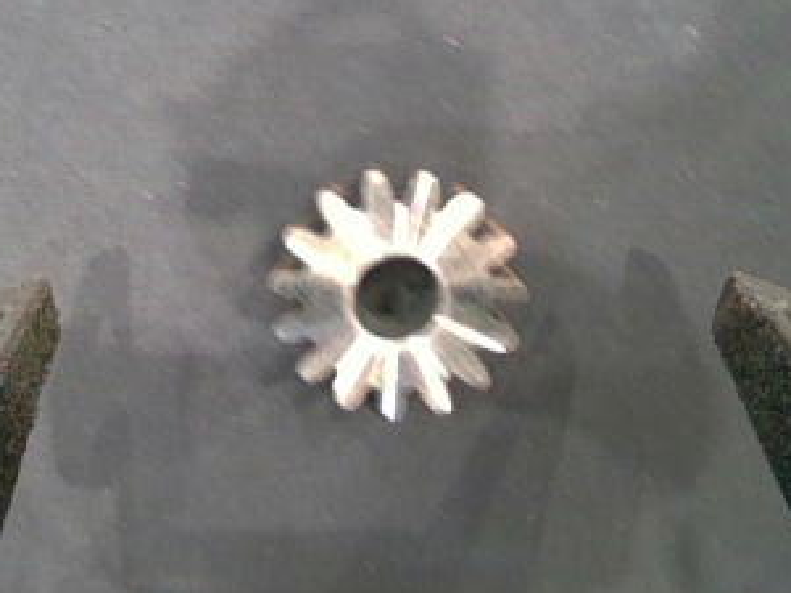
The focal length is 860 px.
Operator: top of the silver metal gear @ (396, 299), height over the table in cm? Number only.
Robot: 2.2
